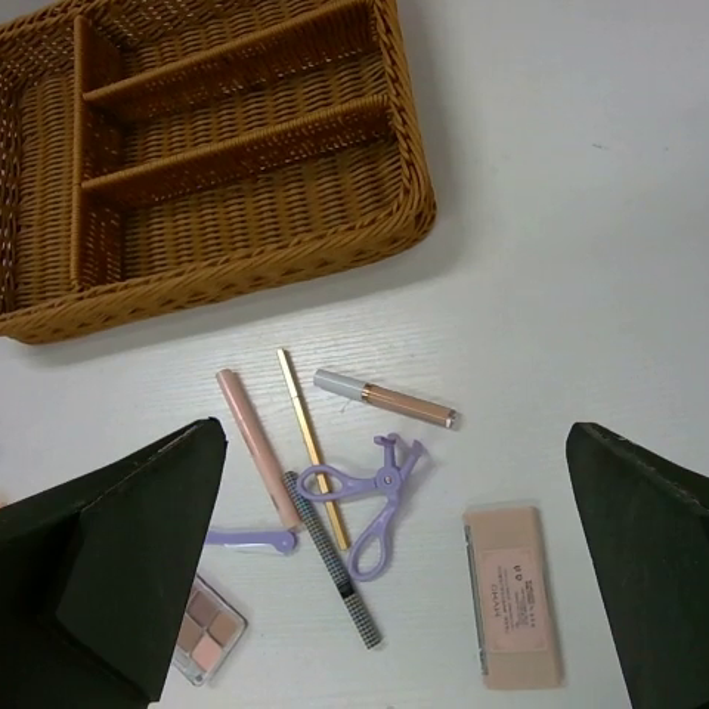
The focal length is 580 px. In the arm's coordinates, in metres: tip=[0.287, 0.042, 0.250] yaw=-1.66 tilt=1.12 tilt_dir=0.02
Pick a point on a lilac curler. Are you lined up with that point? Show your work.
Lilac curler: pixel (389, 479)
Where the gripper would land, going straight down: (486, 474)
Gap right in the picture ≈ -0.063 m
Gap up in the picture ≈ -0.003 m
Picture right, in the arm's axes = (cos(yaw), sin(yaw)) = (cos(-1.66), sin(-1.66)) = (-0.089, -0.996)
Picture up, in the arm's axes = (-sin(yaw), cos(yaw)) = (0.996, -0.089)
Move = gap right × picture right + gap up × picture up = -0.063 × (-0.089, -0.996) + (-0.003) × (0.996, -0.089) = (0.003, 0.063) m
New position = tip + move = (0.287, 0.042) + (0.003, 0.063) = (0.290, 0.105) m
Distance to move = √(0.003² + 0.063²) = 0.063 m
Lined up (within 0.02 m)? 0.063 ≥ 0.02, so no
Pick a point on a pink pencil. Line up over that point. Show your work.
Pink pencil: pixel (231, 387)
Where the gripper would land, going straight down: (486, 474)
Gap right in the picture ≈ -0.187 m
Gap up in the picture ≈ 0.067 m
Picture right, in the arm's axes = (cos(yaw), sin(yaw)) = (cos(-1.66), sin(-1.66)) = (-0.089, -0.996)
Picture up, in the arm's axes = (-sin(yaw), cos(yaw)) = (0.996, -0.089)
Move = gap right × picture right + gap up × picture up = -0.187 × (-0.089, -0.996) + 0.067 × (0.996, -0.089) = (0.083, 0.180) m
New position = tip + move = (0.287, 0.042) + (0.083, 0.180) = (0.370, 0.222) m
Distance to move = √(0.083² + 0.180²) = 0.198 m
Lined up to begin with (within 0.02 m)? 0.198 ≥ 0.02, so no
